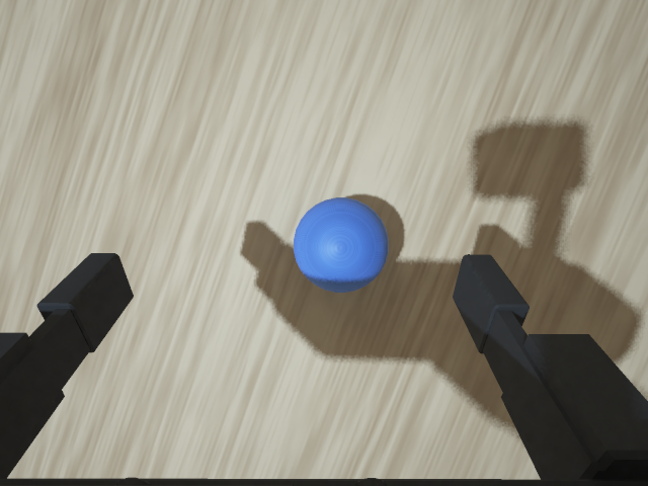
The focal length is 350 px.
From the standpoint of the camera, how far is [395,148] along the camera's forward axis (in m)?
0.175

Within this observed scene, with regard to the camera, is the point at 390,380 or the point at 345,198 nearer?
the point at 345,198

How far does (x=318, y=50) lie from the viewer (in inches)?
6.88

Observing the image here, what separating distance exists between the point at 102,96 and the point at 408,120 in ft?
0.526

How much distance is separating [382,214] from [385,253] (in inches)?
1.39

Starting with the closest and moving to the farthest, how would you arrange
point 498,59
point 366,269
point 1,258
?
point 366,269
point 498,59
point 1,258

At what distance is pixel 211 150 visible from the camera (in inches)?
7.11

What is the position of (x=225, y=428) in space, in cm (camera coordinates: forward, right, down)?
(18.8, -5.3, 10.1)

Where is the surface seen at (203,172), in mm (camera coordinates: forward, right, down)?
(181, -63, -37)

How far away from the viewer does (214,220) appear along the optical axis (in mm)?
182

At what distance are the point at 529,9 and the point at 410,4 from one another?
0.057 meters

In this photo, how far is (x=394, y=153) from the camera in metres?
0.175

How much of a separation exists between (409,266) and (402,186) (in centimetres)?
4.1

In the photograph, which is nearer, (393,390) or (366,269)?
(366,269)

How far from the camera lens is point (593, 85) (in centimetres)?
16.7

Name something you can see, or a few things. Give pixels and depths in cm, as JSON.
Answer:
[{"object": "ball", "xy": [340, 245], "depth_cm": 13.6}]

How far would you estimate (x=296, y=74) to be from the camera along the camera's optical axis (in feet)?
0.577

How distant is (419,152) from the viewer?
17.4 centimetres
